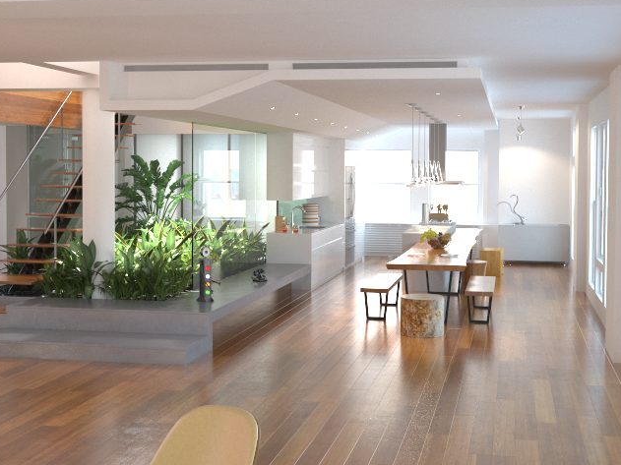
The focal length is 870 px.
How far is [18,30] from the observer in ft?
20.5

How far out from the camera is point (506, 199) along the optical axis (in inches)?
645

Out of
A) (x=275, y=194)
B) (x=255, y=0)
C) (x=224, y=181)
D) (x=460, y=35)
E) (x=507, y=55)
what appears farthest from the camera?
(x=275, y=194)

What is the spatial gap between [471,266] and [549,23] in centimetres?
688

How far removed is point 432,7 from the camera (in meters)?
4.61

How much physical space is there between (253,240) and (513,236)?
5923 mm

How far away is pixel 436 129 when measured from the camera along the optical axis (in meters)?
14.5

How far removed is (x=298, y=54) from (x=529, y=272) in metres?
8.64

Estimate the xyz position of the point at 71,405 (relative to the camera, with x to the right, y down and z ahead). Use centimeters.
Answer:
(-175, 127, 660)

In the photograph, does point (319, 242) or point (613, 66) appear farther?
point (319, 242)

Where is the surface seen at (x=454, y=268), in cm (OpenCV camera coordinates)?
(157, 40, 949)

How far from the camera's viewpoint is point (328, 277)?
13909mm

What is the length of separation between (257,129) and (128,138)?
3.04 metres

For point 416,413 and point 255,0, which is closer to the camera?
point 255,0

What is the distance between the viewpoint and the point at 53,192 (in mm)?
11756

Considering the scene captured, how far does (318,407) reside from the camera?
6472mm

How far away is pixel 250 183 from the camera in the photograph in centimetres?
1198

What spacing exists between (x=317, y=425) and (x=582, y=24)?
3.21 meters

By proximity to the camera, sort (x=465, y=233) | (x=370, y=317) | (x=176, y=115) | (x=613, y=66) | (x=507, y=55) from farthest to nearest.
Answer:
(x=465, y=233), (x=370, y=317), (x=176, y=115), (x=613, y=66), (x=507, y=55)

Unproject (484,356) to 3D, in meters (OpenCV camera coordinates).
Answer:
(1.64, 1.16, 8.15)

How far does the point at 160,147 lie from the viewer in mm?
13743

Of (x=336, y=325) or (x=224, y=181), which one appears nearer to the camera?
(x=336, y=325)

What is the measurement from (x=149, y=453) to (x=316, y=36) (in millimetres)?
3054
